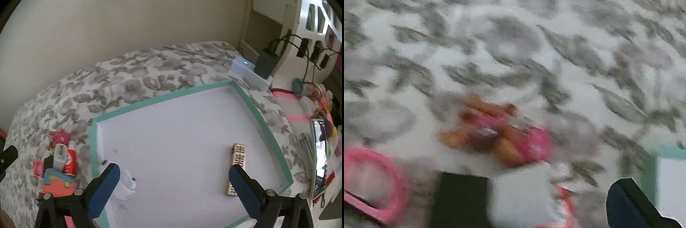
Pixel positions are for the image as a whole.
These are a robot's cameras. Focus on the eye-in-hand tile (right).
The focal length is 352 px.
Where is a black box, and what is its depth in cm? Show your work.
Pixel: (460, 209)
Edges: (430, 210), (489, 215)
Size in the image = √((489 − 430)² + (215 − 210)²) = 59 px
Actual size ≈ 3.8 cm
Depth = focal length × actual size / size in the image = 352 × 3.8 / 59 = 22.7 cm
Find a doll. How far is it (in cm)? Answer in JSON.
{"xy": [500, 136], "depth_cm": 25.4}
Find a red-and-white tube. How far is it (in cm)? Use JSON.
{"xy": [557, 227], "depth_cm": 22.0}
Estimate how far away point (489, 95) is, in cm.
30.7
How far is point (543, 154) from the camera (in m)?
0.24
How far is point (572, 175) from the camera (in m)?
0.26
